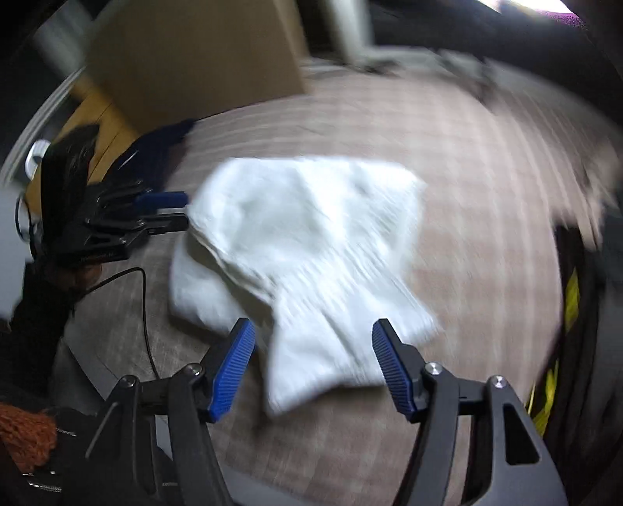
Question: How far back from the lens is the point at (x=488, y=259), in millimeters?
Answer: Roughly 197 millimeters.

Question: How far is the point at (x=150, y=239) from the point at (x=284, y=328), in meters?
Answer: Roughly 0.310 meters.

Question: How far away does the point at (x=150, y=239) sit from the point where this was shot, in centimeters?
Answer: Roughly 34.5 centimeters.

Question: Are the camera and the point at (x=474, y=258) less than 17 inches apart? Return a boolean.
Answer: True

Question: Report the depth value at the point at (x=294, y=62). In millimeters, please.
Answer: Roughly 300 millimeters.

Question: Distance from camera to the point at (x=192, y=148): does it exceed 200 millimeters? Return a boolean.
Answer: True

